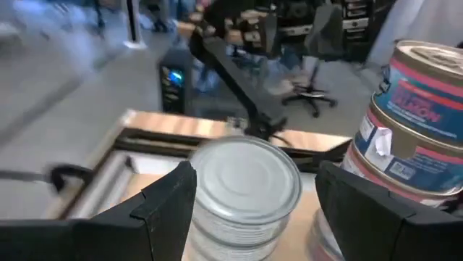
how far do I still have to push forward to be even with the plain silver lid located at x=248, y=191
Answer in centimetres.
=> 5.5 cm along the approach axis.
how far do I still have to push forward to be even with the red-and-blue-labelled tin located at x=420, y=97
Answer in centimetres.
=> 4.8 cm along the approach axis.
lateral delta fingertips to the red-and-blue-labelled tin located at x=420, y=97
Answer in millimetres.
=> Best guess: 107 mm to the right.
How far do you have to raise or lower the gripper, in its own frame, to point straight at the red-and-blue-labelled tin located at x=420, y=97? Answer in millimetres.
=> It's 27 mm up.
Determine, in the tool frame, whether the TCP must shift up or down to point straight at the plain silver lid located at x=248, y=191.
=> The gripper should go down.
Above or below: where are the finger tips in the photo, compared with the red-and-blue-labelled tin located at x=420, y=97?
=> In the photo, the finger tips are below the red-and-blue-labelled tin located at x=420, y=97.
